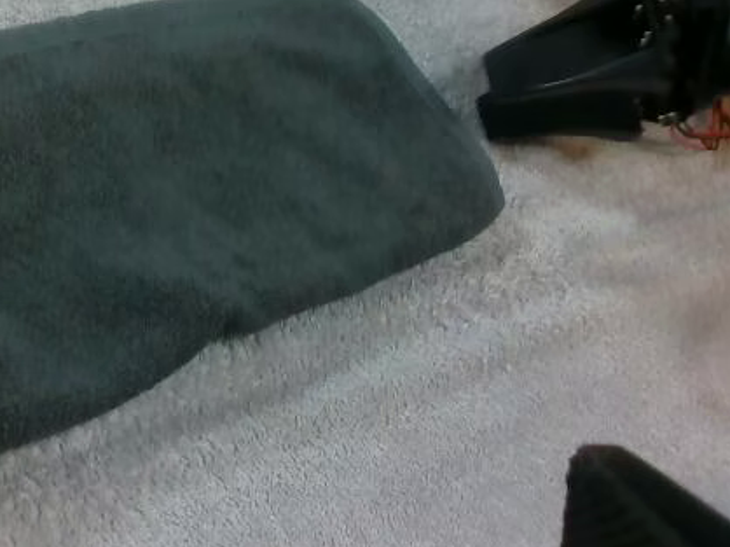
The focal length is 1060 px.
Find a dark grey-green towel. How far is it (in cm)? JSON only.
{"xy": [41, 212], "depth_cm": 39.5}
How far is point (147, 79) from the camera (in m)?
0.44
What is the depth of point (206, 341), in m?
0.40
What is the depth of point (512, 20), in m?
0.57
